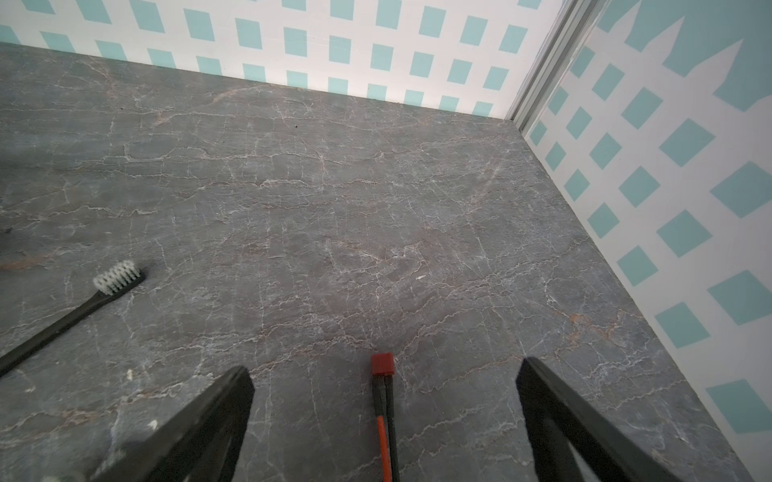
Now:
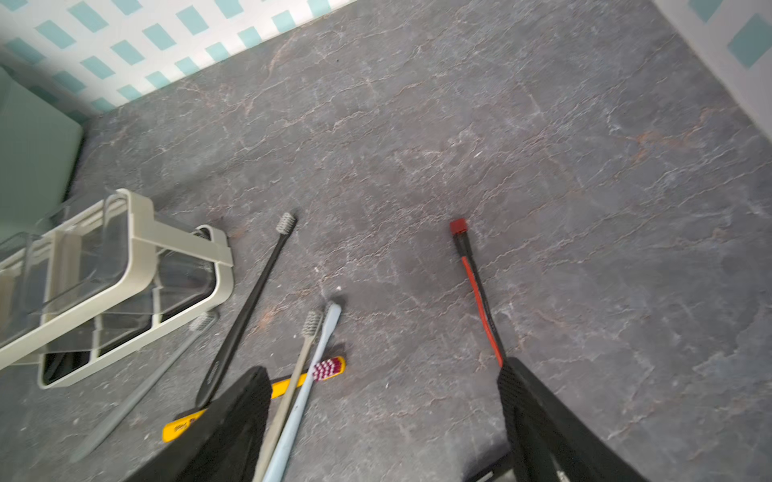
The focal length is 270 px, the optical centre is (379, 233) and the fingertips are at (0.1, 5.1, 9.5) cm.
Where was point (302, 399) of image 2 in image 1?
out of view
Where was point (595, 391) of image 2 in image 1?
out of view
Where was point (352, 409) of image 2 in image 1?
out of view
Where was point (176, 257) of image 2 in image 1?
out of view
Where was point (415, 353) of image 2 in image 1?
out of view
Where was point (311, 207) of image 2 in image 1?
[179, 267]
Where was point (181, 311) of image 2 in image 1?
out of view
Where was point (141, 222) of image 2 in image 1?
out of view
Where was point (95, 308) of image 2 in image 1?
out of view
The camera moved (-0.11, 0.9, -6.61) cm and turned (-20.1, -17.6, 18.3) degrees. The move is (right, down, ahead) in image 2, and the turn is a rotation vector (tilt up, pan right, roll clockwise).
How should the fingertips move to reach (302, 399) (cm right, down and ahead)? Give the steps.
In image 1: out of view, so can't triangulate
Estimated depth ≈ 22.8 cm
Right of the camera ≈ -6.5 cm
Down from the camera ≈ 13.1 cm
From the fingertips = (right, down, depth) − fingertips = (-6.5, 13.1, 22.8) − (0.1, 5.1, 9.5) = (-6.6, 8.0, 13.3) cm
Would the fingertips close on that exact spot? no
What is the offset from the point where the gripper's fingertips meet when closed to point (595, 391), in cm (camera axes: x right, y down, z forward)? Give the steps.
In image 1: out of view, so can't triangulate
Estimated depth ≈ 18.3 cm
Right of the camera ≈ 14.7 cm
Down from the camera ≈ 10.0 cm
From the fingertips = (right, down, depth) − fingertips = (14.7, 10.0, 18.3) − (0.1, 5.1, 9.5) = (14.6, 4.9, 8.8) cm
Would the fingertips close on that exact spot? no
